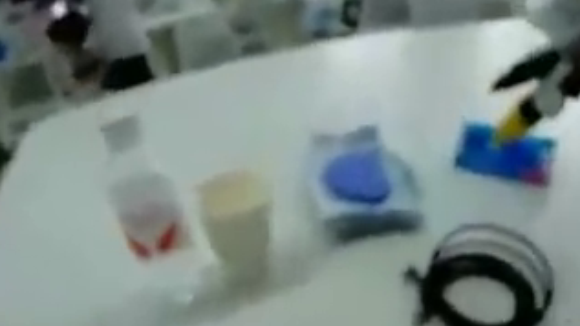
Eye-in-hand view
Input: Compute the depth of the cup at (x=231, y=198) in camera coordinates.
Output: Somewhere near 12.8 in.
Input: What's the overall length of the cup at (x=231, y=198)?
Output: Maybe 4.2 in.
